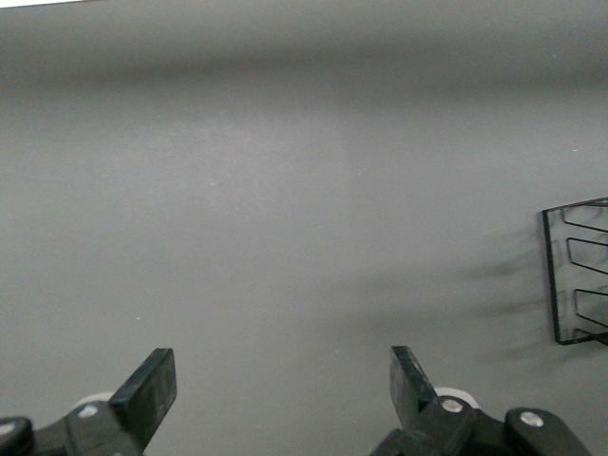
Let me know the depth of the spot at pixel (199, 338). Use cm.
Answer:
60.0 cm
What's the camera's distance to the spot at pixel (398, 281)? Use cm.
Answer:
59.8 cm
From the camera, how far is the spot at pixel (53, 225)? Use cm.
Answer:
58.2 cm
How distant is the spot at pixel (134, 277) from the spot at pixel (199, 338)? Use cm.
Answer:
14.3 cm
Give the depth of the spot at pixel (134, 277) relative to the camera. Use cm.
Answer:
59.1 cm
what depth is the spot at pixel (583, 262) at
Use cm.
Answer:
59.9 cm
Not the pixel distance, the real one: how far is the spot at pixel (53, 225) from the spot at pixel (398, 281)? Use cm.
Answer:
56.0 cm
